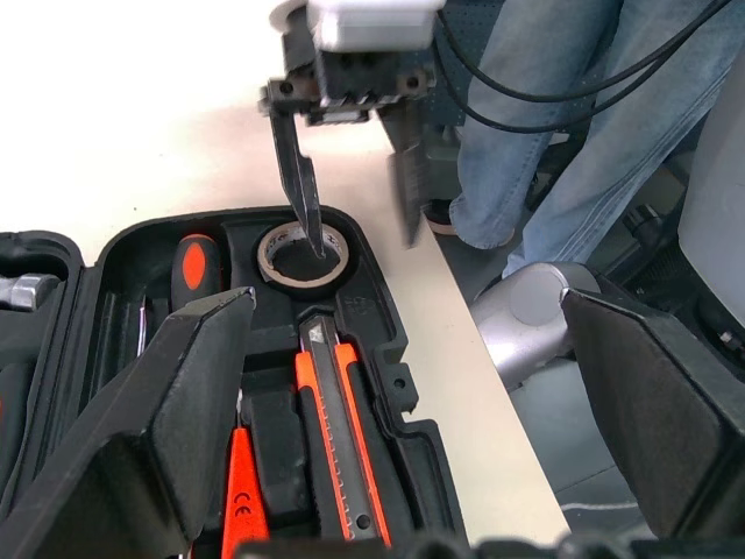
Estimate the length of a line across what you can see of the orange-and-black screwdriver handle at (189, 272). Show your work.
Physical size: about 2.4 cm
Edges: (171, 272), (220, 272)
Size in pixels = 220 - 171 = 49 px
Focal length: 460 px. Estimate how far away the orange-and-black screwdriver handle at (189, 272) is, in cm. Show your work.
Distance = focal length * physical size / size in pixels = 460 * 2.4 / 49 = 22.5 cm
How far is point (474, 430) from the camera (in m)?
0.208
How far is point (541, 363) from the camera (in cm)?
41.0
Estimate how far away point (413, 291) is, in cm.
25.6
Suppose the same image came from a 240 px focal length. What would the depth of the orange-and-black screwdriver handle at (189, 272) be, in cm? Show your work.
Distance = focal length * physical size / size in pixels = 240 * 2.4 / 49 = 11.8 cm
